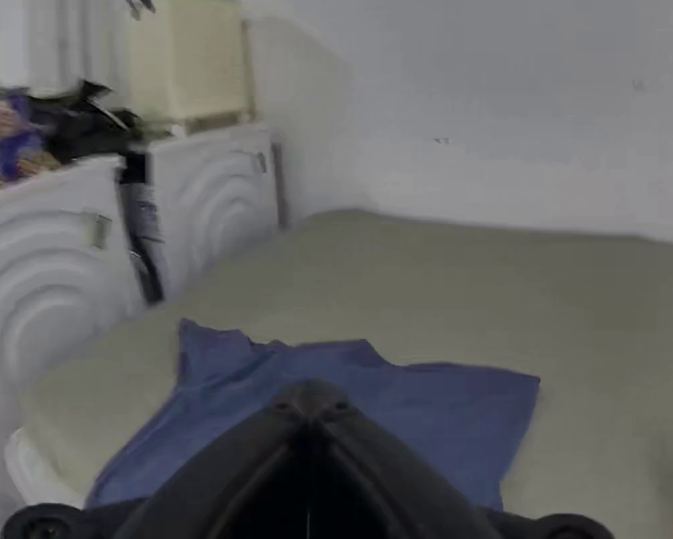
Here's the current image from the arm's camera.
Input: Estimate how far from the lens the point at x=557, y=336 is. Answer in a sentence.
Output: Along the camera's viewing axis, the point at x=557, y=336 is 60.5 cm out.
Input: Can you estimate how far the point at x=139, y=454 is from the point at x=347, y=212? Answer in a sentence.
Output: The actual distance between the point at x=347, y=212 and the point at x=139, y=454 is close to 106.6 cm.
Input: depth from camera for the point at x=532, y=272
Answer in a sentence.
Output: The estimated depth of the point at x=532, y=272 from the camera is 83.5 cm.
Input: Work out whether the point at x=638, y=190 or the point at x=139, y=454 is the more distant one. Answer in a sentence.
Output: Between the point at x=638, y=190 and the point at x=139, y=454, the object deeper in the scene is the point at x=638, y=190.
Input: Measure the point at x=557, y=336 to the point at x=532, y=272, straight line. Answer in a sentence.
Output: The distance of the point at x=557, y=336 from the point at x=532, y=272 is about 26.6 cm.
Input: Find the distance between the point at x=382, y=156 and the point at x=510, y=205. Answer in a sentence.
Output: Taking depth into account, the point at x=382, y=156 and the point at x=510, y=205 are 46.5 cm apart.
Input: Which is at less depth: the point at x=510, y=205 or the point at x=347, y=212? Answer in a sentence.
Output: Looking at the point at x=510, y=205 and the point at x=347, y=212, what sits nearer the lens is the point at x=510, y=205.
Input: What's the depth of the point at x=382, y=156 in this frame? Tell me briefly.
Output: The point at x=382, y=156 is at a depth of 126.9 cm.
